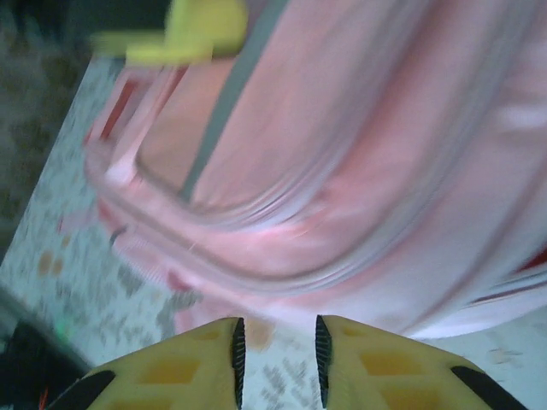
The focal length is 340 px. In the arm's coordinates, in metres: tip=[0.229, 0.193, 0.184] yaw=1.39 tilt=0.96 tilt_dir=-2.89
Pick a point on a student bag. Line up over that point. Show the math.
Student bag: pixel (359, 154)
Where the gripper would land: (406, 336)
Offset right in the image ~ 0.020 m (as if seen from straight overhead; perspective puts the point's pixel left of the landing spot)
Offset up in the image ~ 0.067 m
Image right, in the arm's axes = (cos(yaw), sin(yaw)) = (cos(1.39), sin(1.39)) = (0.180, 0.984)
Image up, in the arm's axes = (-sin(yaw), cos(yaw)) = (-0.984, 0.180)
Move = offset right * image right + offset up * image up = 0.020 * (0.180, 0.984) + 0.067 * (-0.984, 0.180) = (-0.062, 0.032) m
New position = tip + move = (0.229, 0.193) + (-0.062, 0.032) = (0.167, 0.225) m
Length of the move = sqrt((-0.062)**2 + 0.032**2) = 0.070 m
Lined up to begin with (within 0.02 m)? 0.070 >= 0.02, so no
